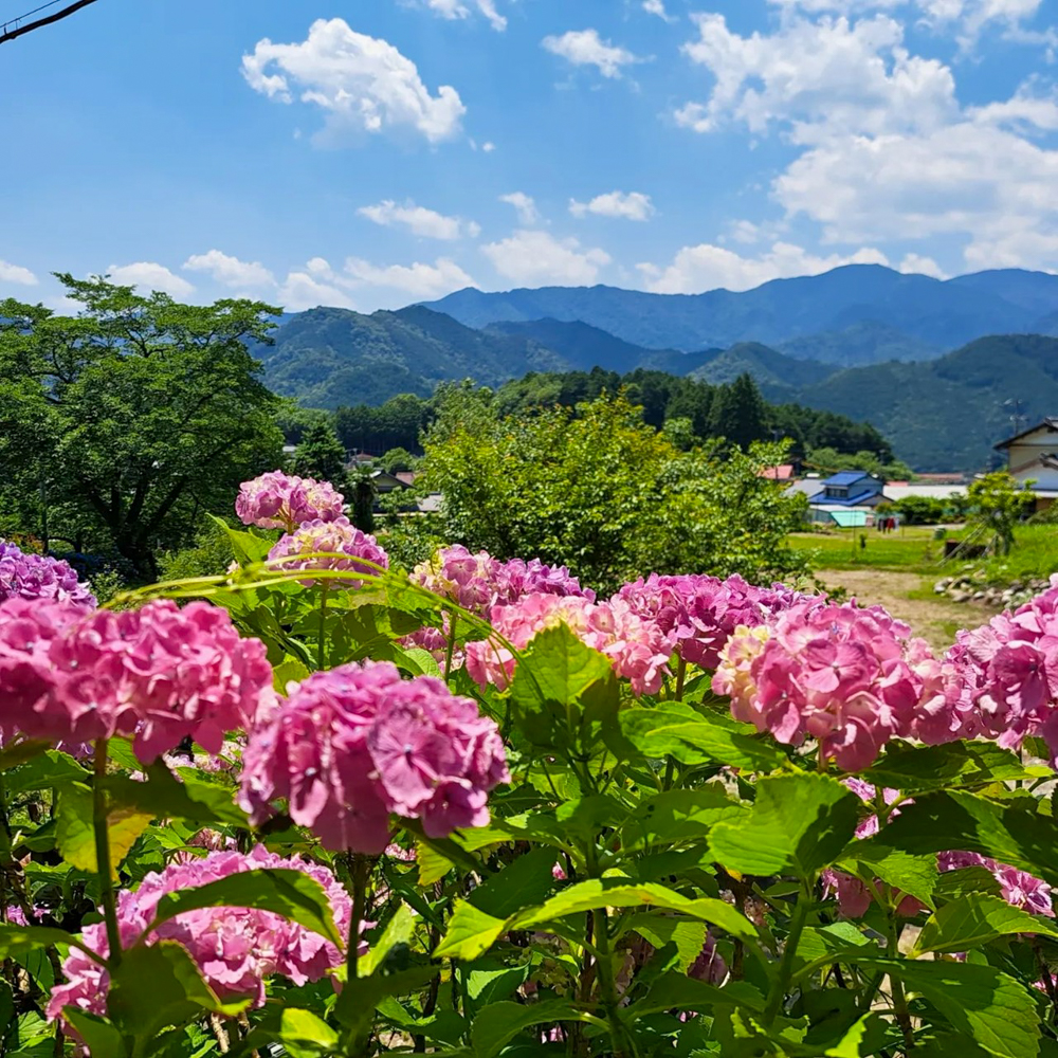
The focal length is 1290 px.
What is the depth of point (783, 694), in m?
0.843
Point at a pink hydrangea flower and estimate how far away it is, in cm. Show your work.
Location: (213, 934)
Opposite edges: (64, 963), (349, 912)
Size in the image = √((349 - 64)² + (963 - 912)²) = 290 px
True size ≈ 19.1 cm
Distance = focal length · true size / size in the image = 1290 · 19.1 / 290 = 85.0 cm
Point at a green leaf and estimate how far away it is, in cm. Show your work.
Location: (580, 900)
Opposite edges: (450, 926), (748, 919)
Size in the image = √((748 - 450)² + (926 - 919)²) = 298 px
True size ≈ 16.0 cm
Distance = focal length · true size / size in the image = 1290 · 16.0 / 298 = 69.3 cm
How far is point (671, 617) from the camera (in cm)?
112.1
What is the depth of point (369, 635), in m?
1.130
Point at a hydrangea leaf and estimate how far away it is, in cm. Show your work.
Location: (260, 897)
Opposite edges: (161, 897), (328, 901)
Size in the image = √((328 - 161)² + (901 - 897)²) = 167 px
True size ≈ 8.8 cm
Distance = focal length · true size / size in the image = 1290 · 8.8 / 167 = 68.0 cm
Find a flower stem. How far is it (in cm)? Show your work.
Location: (105, 853)
Opposite edges: (96, 741), (113, 965)
Size in the image = √((113 - 96)² + (965 - 741)²) = 225 px
True size ≈ 12.3 cm
Distance = focal length · true size / size in the image = 1290 · 12.3 / 225 = 70.5 cm
